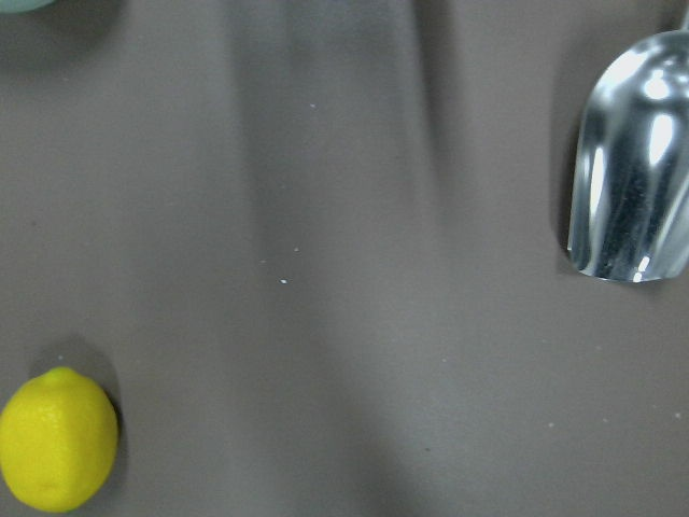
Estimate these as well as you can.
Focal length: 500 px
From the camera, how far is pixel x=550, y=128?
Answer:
12.8 in.
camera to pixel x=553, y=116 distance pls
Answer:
12.7 in.
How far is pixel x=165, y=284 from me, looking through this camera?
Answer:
13.5 in.
